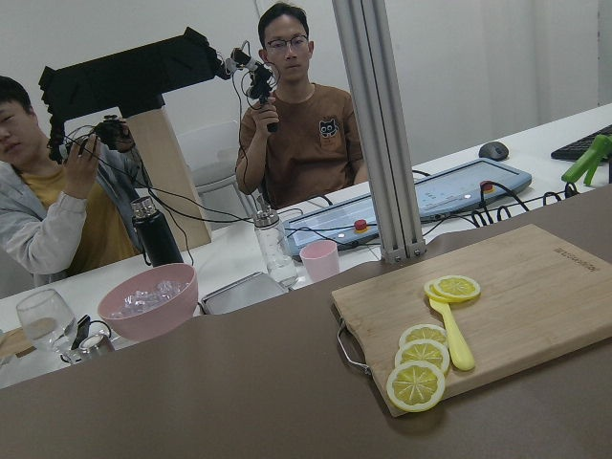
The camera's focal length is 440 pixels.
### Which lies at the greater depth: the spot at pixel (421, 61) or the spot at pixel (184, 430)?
The spot at pixel (421, 61)

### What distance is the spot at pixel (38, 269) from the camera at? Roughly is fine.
Approximately 1.3 metres

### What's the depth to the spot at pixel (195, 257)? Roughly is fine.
Approximately 1.2 metres

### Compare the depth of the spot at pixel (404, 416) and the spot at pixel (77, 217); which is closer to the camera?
The spot at pixel (404, 416)

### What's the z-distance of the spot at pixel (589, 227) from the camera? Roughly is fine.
Approximately 0.7 metres

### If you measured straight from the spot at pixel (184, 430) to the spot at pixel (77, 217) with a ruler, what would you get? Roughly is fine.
Approximately 0.9 metres

